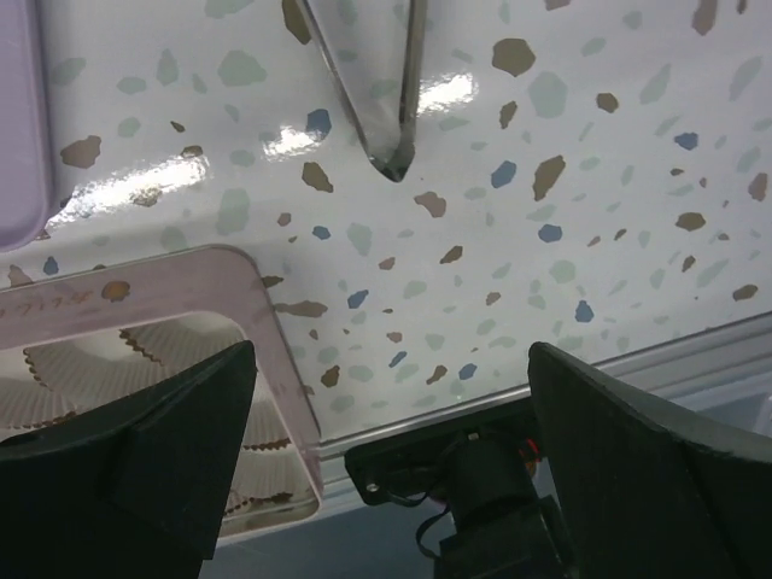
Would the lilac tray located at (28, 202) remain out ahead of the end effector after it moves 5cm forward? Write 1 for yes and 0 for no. 1
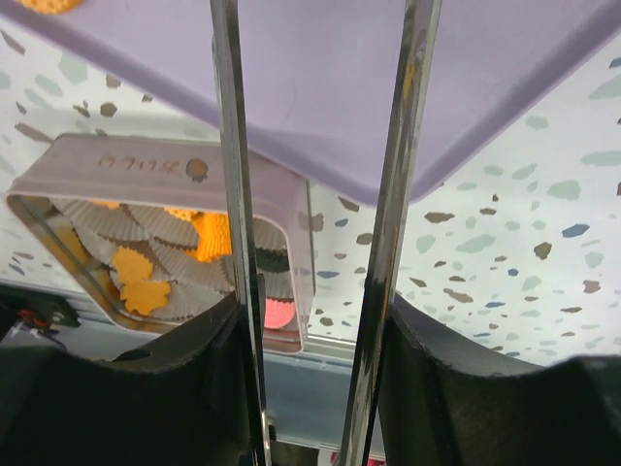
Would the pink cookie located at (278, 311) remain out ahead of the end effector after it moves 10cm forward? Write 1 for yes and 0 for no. 0
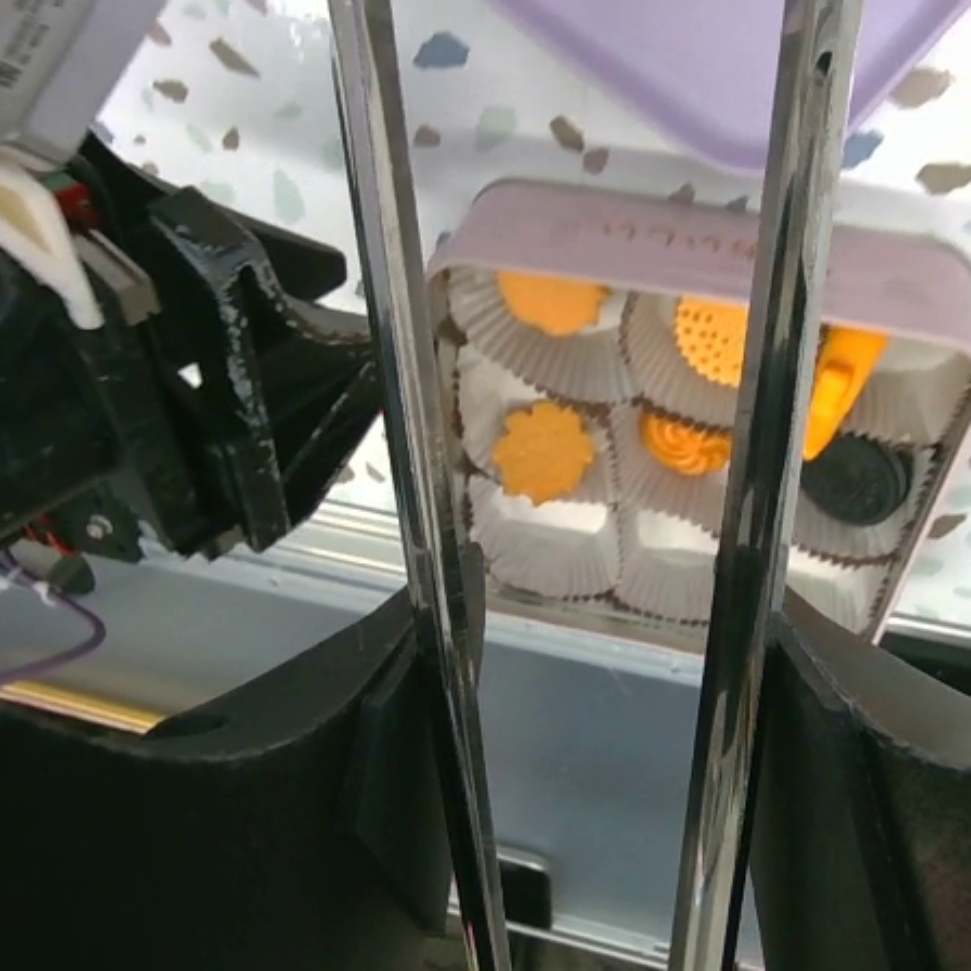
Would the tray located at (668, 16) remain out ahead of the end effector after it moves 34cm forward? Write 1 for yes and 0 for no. 0
